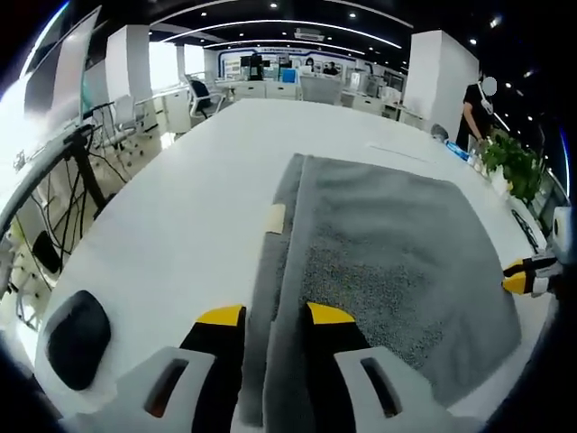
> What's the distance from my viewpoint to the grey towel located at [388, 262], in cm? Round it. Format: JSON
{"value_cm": 16}
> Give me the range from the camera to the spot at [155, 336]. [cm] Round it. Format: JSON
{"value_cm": 10}
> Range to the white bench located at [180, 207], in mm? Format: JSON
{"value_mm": 201}
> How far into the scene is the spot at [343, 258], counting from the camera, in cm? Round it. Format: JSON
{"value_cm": 16}
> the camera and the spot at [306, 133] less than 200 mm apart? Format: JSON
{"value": false}
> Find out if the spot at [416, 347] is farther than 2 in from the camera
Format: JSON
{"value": true}
